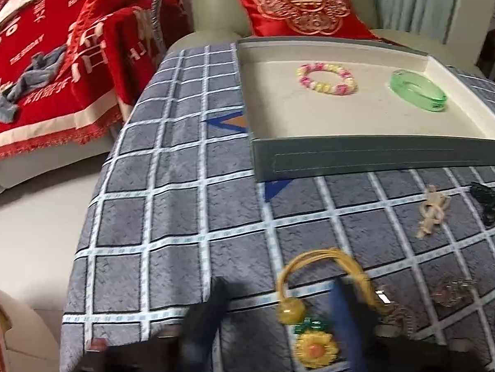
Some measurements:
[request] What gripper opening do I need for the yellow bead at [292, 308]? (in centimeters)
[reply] 1.3 centimeters
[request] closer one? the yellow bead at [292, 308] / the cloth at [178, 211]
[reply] The yellow bead
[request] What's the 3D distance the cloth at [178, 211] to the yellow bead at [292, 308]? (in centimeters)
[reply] 9.4 centimeters
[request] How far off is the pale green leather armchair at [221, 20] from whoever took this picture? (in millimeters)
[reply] 703 millimeters
